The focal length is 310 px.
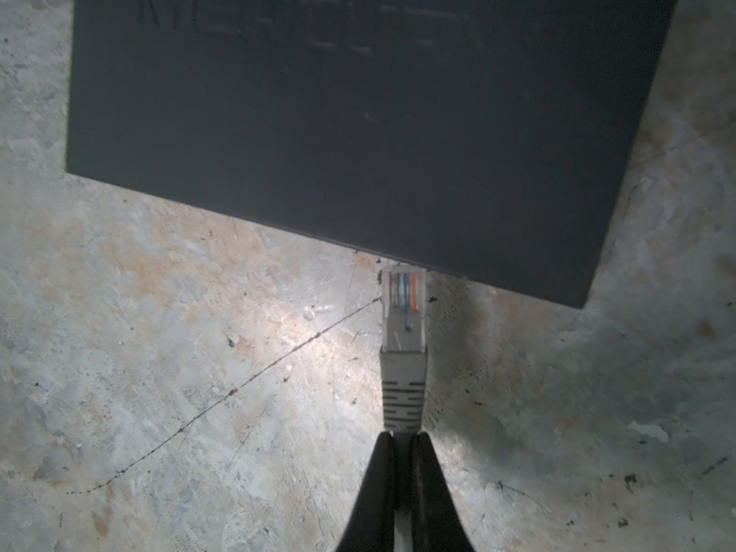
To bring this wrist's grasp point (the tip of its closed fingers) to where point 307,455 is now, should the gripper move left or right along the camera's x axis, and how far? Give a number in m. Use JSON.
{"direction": "left", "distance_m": 0.032}

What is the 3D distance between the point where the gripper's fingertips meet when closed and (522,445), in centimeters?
4.3

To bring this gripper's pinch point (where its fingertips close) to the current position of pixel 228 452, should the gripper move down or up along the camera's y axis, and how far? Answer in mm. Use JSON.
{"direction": "down", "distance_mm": 20}

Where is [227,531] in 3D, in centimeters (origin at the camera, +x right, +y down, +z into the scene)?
(-6.0, 10.3, 14.3)

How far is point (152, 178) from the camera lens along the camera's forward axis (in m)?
0.102

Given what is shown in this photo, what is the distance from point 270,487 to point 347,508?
3.3 centimetres

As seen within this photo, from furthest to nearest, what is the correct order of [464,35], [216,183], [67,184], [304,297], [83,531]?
1. [83,531]
2. [67,184]
3. [304,297]
4. [216,183]
5. [464,35]

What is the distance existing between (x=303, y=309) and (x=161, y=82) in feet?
0.253

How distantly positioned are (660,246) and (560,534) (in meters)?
0.093

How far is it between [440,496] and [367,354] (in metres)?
0.053

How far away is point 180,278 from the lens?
0.135 meters

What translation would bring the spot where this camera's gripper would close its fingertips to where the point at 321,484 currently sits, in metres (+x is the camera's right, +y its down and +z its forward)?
(-0.027, 0.027, 0.031)

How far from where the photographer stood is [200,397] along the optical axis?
0.139 meters

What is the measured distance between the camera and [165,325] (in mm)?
140

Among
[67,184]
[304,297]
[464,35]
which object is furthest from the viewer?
[67,184]

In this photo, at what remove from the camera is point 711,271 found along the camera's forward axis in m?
0.077

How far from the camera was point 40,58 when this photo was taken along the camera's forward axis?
143 millimetres

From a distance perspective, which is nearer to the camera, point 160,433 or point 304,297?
point 304,297

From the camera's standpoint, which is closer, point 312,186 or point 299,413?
point 312,186

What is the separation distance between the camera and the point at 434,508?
62 millimetres

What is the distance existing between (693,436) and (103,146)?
0.652 feet

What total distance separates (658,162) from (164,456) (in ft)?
0.695

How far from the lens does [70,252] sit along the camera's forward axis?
0.151 metres

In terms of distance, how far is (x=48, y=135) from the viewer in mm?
147

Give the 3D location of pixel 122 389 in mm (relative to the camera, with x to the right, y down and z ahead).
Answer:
(-108, 47, 152)

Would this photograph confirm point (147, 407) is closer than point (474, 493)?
No

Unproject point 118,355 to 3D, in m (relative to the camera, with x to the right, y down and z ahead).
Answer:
(-0.108, 0.033, 0.150)
